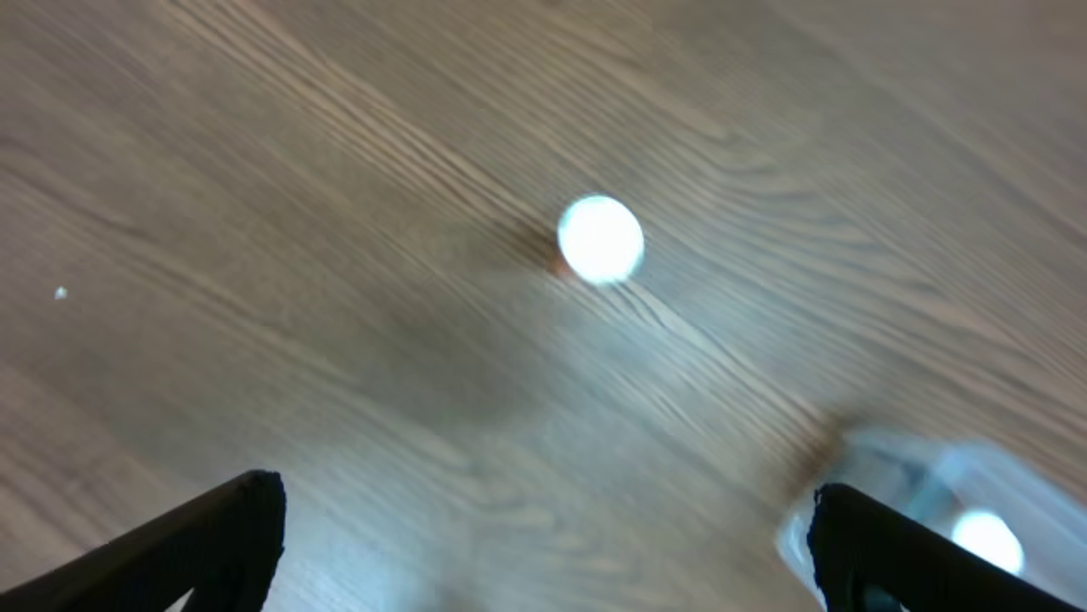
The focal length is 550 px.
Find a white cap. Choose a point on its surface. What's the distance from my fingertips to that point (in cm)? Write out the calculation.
Where the fingertips would meet: at (540, 502), depth ≈ 9.5 cm
White cap: at (602, 240), depth ≈ 23.5 cm
Forward = object depth − fingertip depth = 23.5 − 9.5 = 14.0 cm
Right of the fingertips ≈ 2.5 cm
Down from the fingertips ≈ -6.2 cm
Distance = √(forward² + right² + down²) = √(14.0² + 2.5² + (-6.2)²) = 15.5 cm
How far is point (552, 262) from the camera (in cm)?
36.8
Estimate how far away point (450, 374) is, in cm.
36.5
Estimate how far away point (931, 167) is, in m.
0.380
